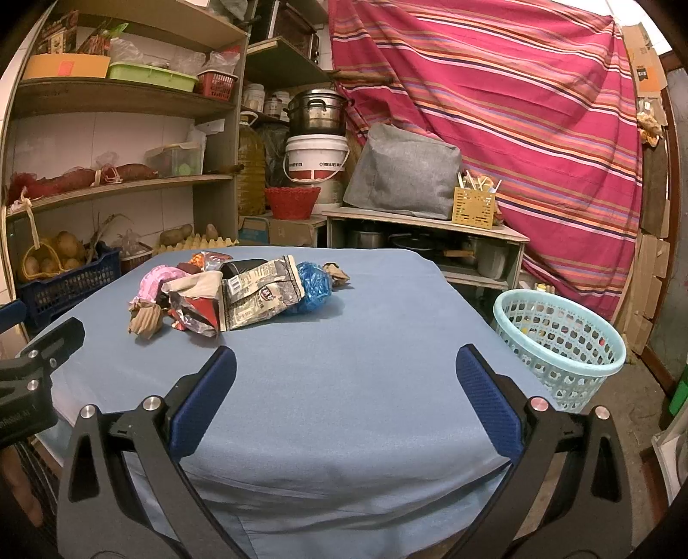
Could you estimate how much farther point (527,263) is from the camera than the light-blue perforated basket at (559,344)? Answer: Point (527,263) is more remote from the camera than the light-blue perforated basket at (559,344) by 0.762 metres.
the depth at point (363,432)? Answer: The distance between the camera and point (363,432) comes out to 0.183 metres.
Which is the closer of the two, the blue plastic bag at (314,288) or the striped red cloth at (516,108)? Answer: Depth-wise, of the blue plastic bag at (314,288) and the striped red cloth at (516,108), the nearer is the blue plastic bag.
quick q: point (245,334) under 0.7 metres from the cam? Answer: yes
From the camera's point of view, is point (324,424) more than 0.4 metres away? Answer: no
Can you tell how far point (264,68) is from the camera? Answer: The camera depth at point (264,68) is 0.965 metres.
